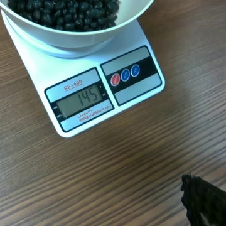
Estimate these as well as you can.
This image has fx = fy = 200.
To be level with the scale seen at 139,75, the gripper must still advance 179 millimetres.
Along its own axes, the gripper should go toward the scale seen at 139,75 by 59 millimetres to the right and 2 millimetres up.
The bowl seen at 80,45 appears at a camera distance of 191 millimetres.
Laterally, the bowl seen at 80,45 lies away from the gripper tips by 11 millimetres to the left.
